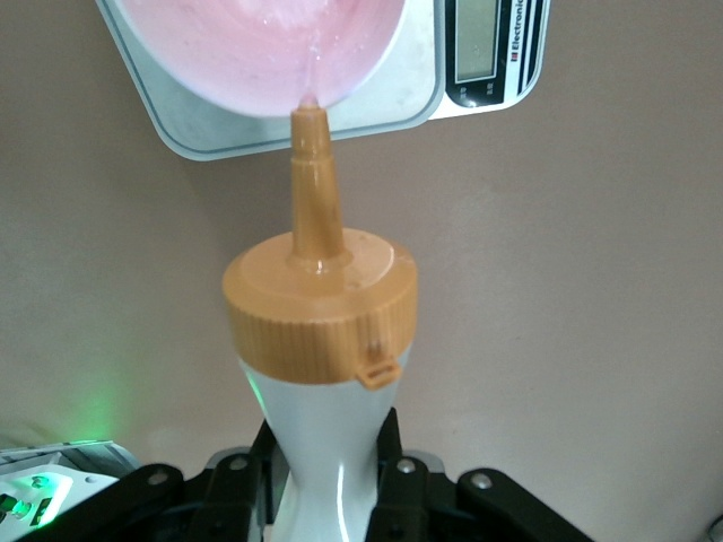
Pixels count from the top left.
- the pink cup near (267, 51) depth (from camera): 0.159 m
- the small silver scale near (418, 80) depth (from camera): 0.212 m
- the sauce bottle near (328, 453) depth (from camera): 0.122 m
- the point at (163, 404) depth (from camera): 0.441 m
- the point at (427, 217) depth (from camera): 0.308 m
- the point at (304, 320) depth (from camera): 0.102 m
